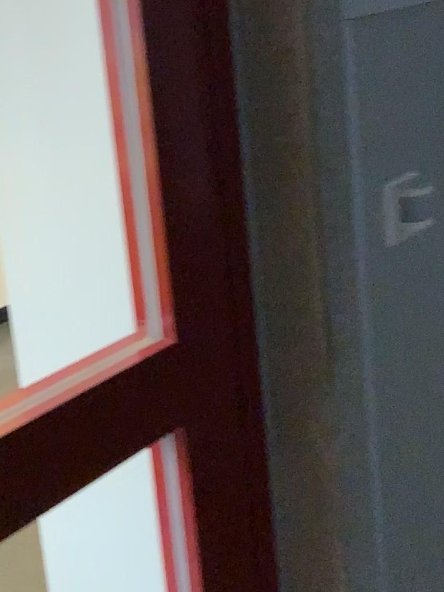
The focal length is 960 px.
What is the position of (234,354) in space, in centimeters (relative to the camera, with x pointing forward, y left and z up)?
(104, -1, -6)

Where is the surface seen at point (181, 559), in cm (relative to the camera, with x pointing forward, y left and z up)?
(107, 5, -28)

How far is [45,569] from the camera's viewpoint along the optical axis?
1819 mm

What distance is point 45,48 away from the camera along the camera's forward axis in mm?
1373

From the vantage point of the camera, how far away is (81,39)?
1315 millimetres

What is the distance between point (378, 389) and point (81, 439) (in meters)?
0.45

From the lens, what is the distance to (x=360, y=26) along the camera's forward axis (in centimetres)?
105

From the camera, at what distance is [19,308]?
5.13 ft

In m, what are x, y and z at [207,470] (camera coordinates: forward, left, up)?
(1.05, 0.02, -0.18)

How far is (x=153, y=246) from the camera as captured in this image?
96 centimetres

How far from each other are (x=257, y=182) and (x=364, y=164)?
0.16 metres

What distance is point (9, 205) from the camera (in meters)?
1.50

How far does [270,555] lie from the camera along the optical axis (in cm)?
115

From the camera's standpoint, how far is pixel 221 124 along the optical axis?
3.18 feet

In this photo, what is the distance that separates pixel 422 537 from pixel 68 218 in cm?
70
